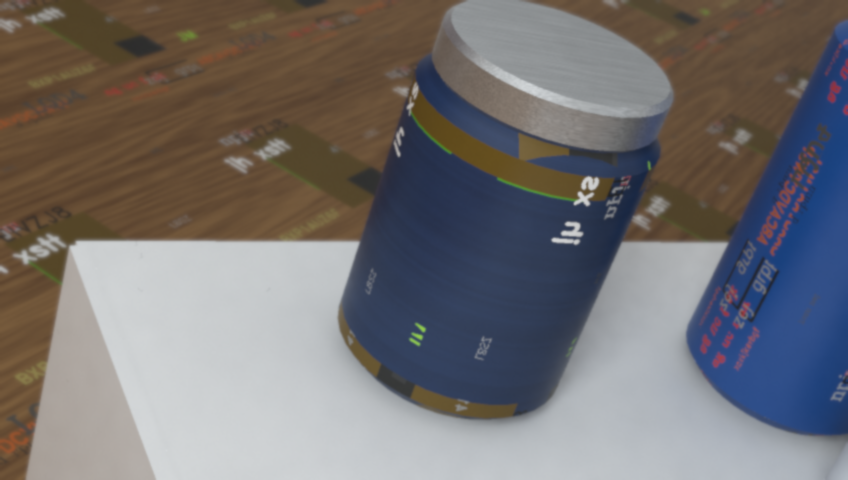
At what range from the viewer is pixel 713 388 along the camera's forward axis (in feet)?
1.56

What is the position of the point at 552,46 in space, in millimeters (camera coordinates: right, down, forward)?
(38, -58, 386)

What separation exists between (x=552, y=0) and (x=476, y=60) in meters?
1.44

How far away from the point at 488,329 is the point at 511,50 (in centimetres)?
8.4

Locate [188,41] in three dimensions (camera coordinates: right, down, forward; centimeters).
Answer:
(-24.0, -20.2, 131.5)

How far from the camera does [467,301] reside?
0.39 m

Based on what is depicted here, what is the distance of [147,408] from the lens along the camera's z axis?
0.38 m

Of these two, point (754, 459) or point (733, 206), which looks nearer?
point (754, 459)

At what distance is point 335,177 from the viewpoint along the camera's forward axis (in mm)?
1168

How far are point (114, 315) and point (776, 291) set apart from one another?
22.1 cm

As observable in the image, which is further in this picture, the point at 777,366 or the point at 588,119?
the point at 777,366

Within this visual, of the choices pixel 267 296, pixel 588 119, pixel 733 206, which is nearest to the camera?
pixel 588 119

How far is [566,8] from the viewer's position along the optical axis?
5.750 feet

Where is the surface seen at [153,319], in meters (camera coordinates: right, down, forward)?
(-0.086, 0.025, 0.412)

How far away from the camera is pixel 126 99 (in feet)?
3.85

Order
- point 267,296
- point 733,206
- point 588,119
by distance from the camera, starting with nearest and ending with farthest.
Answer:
point 588,119 → point 267,296 → point 733,206

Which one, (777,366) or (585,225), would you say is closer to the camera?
(585,225)

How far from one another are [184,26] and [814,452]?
3.309 feet

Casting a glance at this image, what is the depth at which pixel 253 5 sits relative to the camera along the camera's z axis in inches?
56.81

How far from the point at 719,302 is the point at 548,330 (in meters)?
0.10

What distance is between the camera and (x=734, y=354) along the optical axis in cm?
45.9

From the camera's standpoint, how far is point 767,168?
45.5 cm
